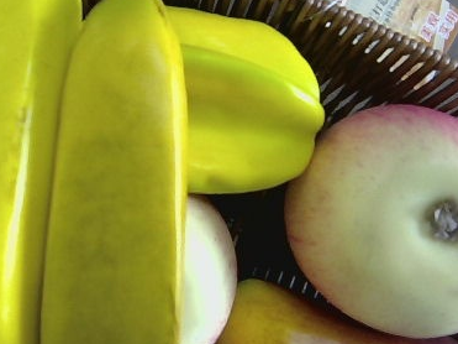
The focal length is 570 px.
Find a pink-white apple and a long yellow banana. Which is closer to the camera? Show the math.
Pink-white apple: pixel (412, 227), depth ~ 18.0 cm
Long yellow banana: pixel (111, 313), depth ~ 14.8 cm
Compare the depths: 14.8 < 18.0
Closer to the camera: long yellow banana
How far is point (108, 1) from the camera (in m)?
0.167
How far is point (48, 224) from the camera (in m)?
0.155
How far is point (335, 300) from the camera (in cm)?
20.1
